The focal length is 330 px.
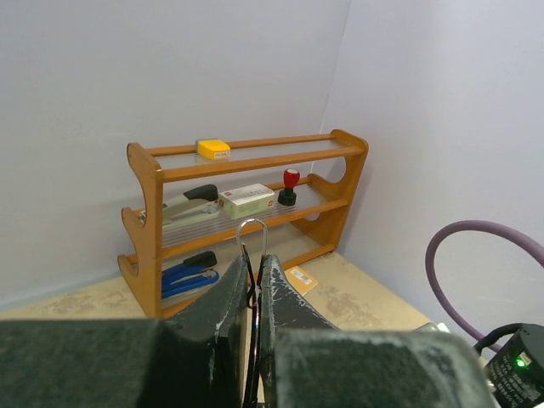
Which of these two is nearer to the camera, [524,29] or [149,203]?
[149,203]

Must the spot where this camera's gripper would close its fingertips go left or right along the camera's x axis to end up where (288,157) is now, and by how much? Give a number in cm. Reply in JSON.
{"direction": "right", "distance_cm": 3.0}

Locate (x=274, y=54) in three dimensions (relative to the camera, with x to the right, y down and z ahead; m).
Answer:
(-0.005, -0.328, 0.710)

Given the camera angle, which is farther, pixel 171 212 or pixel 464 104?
pixel 464 104

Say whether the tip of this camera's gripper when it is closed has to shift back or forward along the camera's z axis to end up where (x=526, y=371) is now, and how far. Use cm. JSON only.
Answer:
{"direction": "forward", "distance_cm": 4.3}

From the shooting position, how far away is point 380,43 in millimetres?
738

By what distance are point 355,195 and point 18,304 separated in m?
0.75

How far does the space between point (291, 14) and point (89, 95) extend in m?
0.44

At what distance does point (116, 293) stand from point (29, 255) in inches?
6.37

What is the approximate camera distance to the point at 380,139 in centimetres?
78.1

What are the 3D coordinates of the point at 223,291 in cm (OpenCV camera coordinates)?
(-1.6, 2.5, 9.9)

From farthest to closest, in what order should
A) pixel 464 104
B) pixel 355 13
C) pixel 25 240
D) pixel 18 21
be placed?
1. pixel 355 13
2. pixel 464 104
3. pixel 25 240
4. pixel 18 21

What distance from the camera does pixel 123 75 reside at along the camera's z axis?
54.3cm

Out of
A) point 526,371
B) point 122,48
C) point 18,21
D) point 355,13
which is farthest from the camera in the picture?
point 355,13

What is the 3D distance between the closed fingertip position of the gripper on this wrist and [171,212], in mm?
461

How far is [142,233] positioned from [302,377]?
1.759 feet

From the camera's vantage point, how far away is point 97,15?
48.5 cm

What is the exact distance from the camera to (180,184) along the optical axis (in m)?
0.69

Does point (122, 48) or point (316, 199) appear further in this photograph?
point (316, 199)

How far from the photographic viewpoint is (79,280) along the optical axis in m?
0.65

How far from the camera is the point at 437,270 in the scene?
727 millimetres

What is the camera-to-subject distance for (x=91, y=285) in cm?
63.3

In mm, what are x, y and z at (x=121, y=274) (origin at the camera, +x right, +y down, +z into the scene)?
(-316, 137, 673)

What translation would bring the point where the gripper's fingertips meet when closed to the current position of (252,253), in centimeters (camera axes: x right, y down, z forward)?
(-4.9, 9.0, 66.3)

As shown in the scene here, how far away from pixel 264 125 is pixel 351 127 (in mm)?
224

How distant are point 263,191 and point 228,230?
0.455ft

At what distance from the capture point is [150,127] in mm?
612
